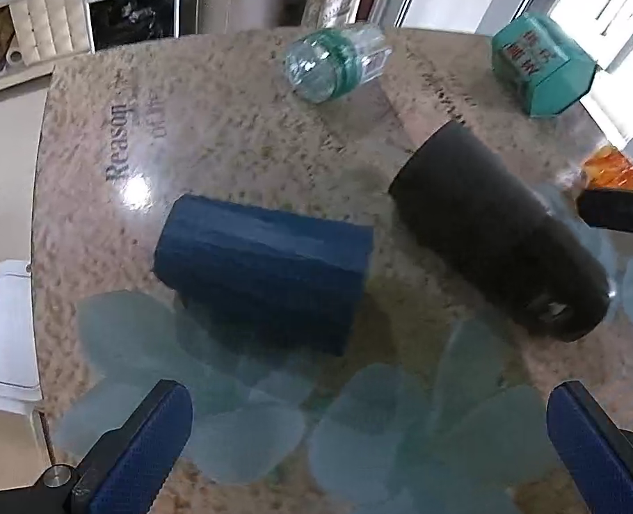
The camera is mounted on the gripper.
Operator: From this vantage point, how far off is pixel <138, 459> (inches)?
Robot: 3.3
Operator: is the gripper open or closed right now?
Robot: it's open, with its two fingers spread wide apart.
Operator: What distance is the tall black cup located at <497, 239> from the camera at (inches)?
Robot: 10.4
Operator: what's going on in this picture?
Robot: a gripper is over a speckled stone-look tabletop with a flower pattern, where a dark blue block, a black cylinder, a clear bottle and a green box are sitting.
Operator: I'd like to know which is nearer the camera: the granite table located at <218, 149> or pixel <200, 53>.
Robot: granite table located at <218, 149>
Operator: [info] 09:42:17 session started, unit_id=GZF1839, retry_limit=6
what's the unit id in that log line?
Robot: it's GZF1839
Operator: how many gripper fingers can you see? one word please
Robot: two
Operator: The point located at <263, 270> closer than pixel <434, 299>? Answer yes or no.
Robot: Yes.
